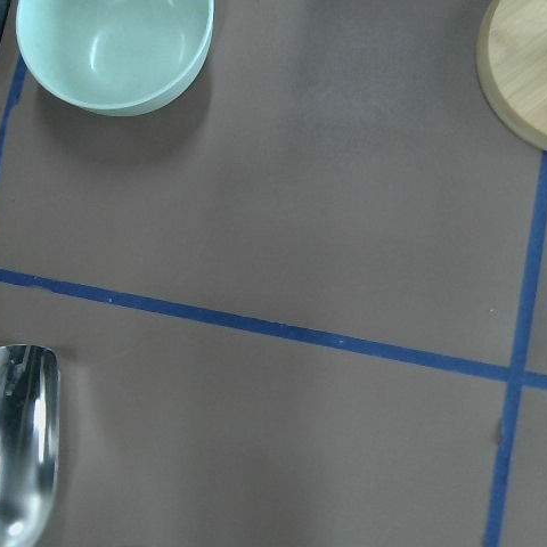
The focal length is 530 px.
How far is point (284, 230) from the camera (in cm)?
38.0
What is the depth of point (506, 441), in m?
0.352
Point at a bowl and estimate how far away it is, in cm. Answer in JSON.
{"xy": [113, 57], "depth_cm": 39.9}
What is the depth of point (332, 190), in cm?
38.0
